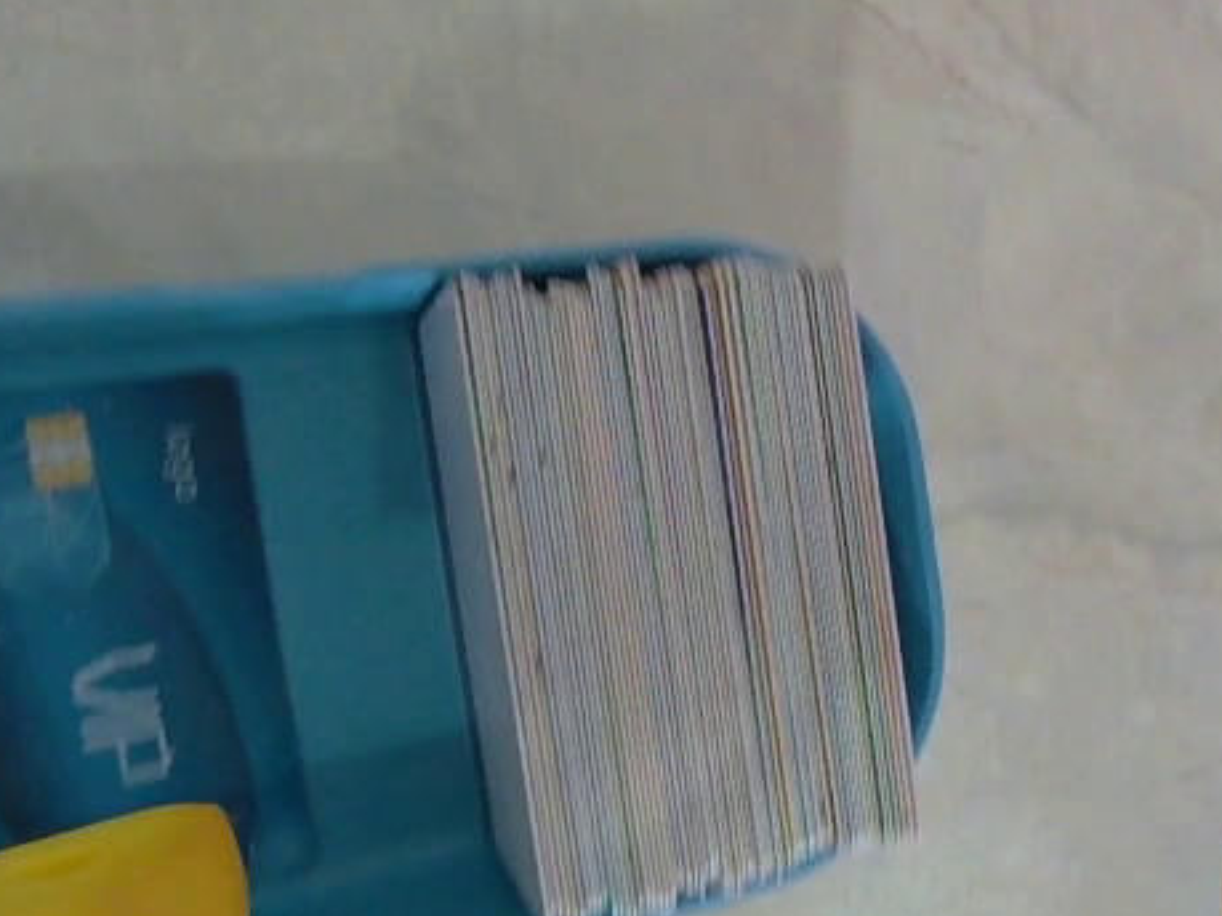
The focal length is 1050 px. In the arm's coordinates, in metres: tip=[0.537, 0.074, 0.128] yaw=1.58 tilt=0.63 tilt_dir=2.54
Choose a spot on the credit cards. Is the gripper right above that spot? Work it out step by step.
Credit cards: pixel (680, 595)
Where the gripper would land: (595, 753)
Gap right in the image: about 0.012 m
Gap up in the image: about 0.020 m
Image right, in the arm's axes = (cos(yaw), sin(yaw)) = (cos(1.58), sin(1.58)) = (-0.009, 1.000)
Image up, in the arm's axes = (-sin(yaw), cos(yaw)) = (-1.000, -0.009)
Move = gap right * image right + gap up * image up = 0.012 * (-0.009, 1.000) + 0.020 * (-1.000, -0.009) = (-0.020, 0.012) m
New position = tip + move = (0.537, 0.074) + (-0.020, 0.012) = (0.517, 0.086) m
Distance to move = sqrt((-0.020)^2 + 0.012^2) = 0.023 m
Lined up (within 0.02 m)? 0.023 >= 0.02, so no
